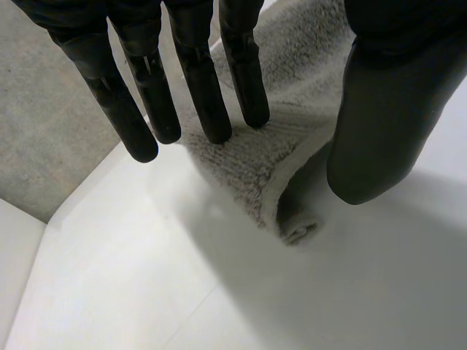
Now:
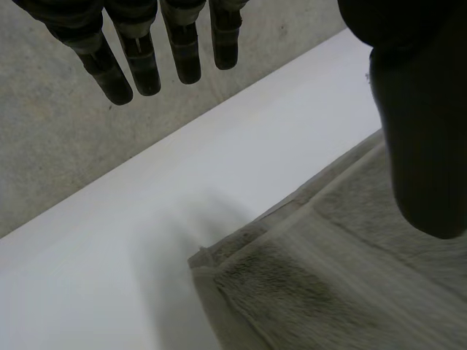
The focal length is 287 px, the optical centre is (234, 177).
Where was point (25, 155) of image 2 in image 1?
[70, 119]
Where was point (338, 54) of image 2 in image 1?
out of view
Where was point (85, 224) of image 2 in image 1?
[129, 156]
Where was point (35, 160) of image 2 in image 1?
[79, 122]
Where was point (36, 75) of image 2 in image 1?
[58, 46]
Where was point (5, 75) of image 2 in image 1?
[35, 52]
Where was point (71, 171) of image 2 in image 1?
[109, 126]
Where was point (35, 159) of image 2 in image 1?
[78, 121]
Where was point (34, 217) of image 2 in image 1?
[92, 171]
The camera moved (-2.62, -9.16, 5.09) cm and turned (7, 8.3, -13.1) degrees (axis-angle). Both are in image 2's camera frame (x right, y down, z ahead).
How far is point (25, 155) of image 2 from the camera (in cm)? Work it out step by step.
In image 1: (70, 119)
Lens distortion: small
With the camera's turn undone = (70, 119) rotated by (-7, -8.3, 13.1) degrees = (31, 108)
Shift in y = 108 - 155 = -47 px
Pixels from centre = 108 - 177 = -69 px
Depth = (focal length · move down - pixels from centre · move ahead) / shift = (287 · (-9.16) - (-69) · 5.09) / (-47) = (-2628.92 - (-351.21)) / (-47) = -2277.71 / (-47) = 48.5 cm
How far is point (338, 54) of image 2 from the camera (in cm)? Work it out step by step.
In image 1: out of view, so can't triangulate
Depth by eye ≈ 57.8 cm
